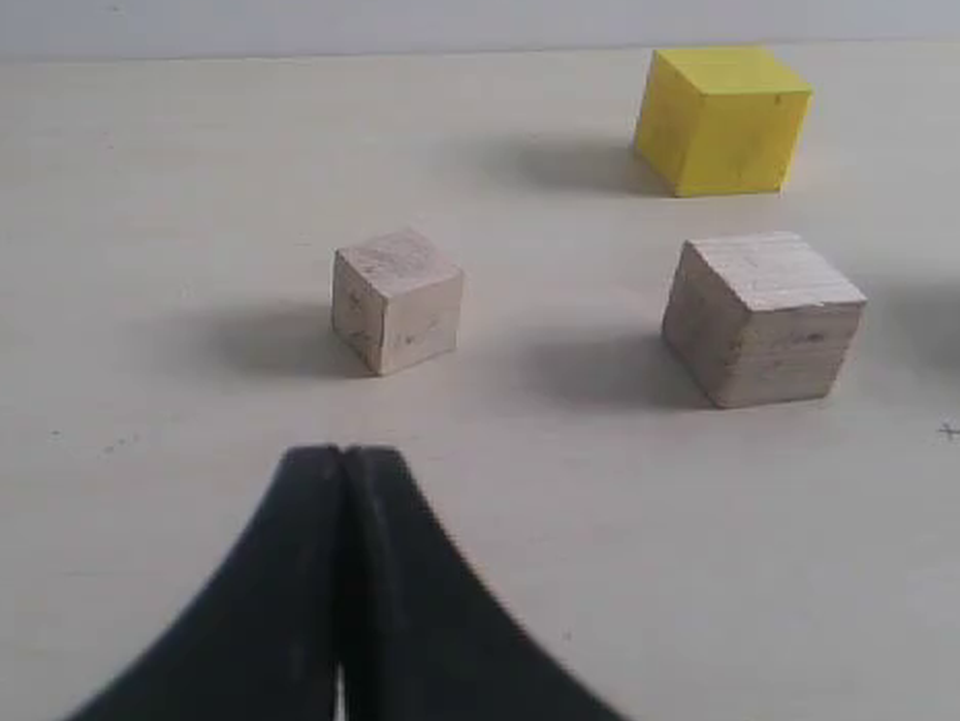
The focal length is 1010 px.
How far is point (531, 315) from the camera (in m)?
0.45
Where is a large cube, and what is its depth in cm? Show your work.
Position in the image: (760, 323)
Edges: (756, 237), (771, 401)
Apparent size = sqrt((771 - 756)^2 + (401 - 237)^2) = 165 px
Real size ≈ 6.6 cm
Distance = focal length * real size / apparent size = 1010 * 6.6 / 165 = 40.4 cm
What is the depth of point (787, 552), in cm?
34.7
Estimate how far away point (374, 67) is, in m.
0.67
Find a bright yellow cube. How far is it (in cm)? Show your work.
Position in the image: (723, 112)
Edges: (722, 48), (722, 193)
Apparent size = 193 - 48 = 145 px
Real size ≈ 7.9 cm
Distance = focal length * real size / apparent size = 1010 * 7.9 / 145 = 55.0 cm
